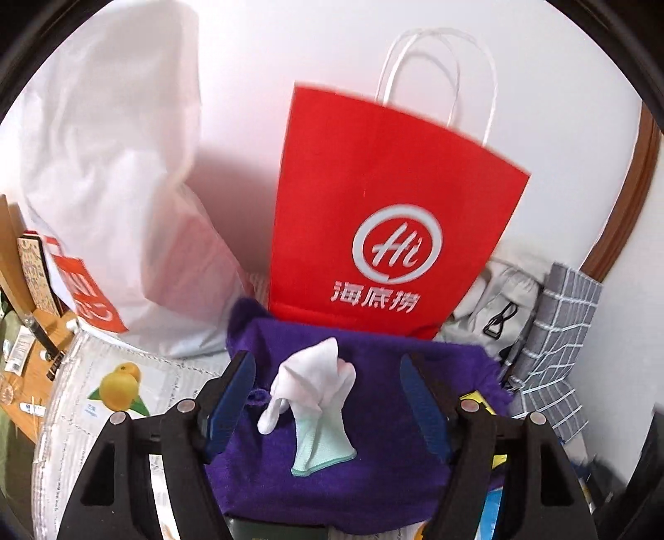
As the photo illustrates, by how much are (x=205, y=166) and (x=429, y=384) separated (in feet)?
1.09

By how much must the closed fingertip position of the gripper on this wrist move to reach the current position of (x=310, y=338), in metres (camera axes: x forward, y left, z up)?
(0.155, 0.020, -0.022)

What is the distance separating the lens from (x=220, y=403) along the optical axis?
7.4 centimetres

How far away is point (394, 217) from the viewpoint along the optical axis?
20.4cm

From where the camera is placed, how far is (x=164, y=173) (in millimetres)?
116

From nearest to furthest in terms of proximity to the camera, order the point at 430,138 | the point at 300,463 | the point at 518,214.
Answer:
1. the point at 430,138
2. the point at 300,463
3. the point at 518,214

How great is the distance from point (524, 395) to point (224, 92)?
602 mm

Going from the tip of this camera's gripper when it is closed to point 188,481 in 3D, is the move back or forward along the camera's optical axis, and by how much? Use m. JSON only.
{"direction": "back", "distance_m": 0.088}

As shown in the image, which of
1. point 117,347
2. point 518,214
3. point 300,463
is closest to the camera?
point 300,463

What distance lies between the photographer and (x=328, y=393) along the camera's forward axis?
0.764ft

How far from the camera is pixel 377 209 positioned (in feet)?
0.66

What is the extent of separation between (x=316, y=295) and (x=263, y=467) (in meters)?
0.18

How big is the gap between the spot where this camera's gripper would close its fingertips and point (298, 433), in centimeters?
12.7

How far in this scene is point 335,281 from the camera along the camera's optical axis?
0.25 metres

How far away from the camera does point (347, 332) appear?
0.970 ft

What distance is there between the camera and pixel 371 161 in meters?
0.17

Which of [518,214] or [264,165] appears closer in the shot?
[264,165]

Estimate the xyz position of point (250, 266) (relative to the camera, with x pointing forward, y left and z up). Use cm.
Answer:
(37.6, 11.7, 3.4)

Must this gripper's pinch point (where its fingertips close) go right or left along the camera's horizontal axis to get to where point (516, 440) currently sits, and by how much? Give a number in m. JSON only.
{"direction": "right", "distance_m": 0.064}

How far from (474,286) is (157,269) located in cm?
36.0

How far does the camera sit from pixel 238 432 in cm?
18.3

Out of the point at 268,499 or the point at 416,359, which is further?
the point at 268,499

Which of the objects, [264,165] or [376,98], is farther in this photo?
[264,165]

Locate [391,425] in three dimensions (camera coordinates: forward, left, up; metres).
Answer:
(0.252, -0.071, -0.154)

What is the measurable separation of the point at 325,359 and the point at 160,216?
0.582 ft

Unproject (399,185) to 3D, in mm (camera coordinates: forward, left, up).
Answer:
(186, -57, 81)

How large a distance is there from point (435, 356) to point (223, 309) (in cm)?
27.0
